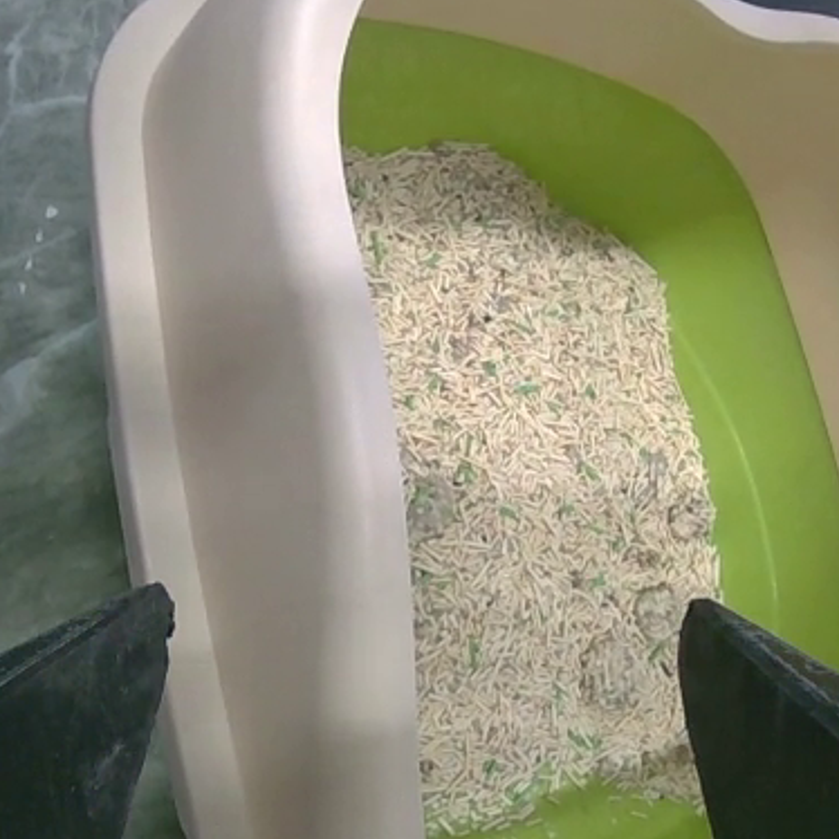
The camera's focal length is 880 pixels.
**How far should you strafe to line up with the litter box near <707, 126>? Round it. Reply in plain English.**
11 centimetres to the right, approximately.

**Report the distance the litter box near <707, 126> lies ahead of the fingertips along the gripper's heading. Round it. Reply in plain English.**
About 27 centimetres, forward only.

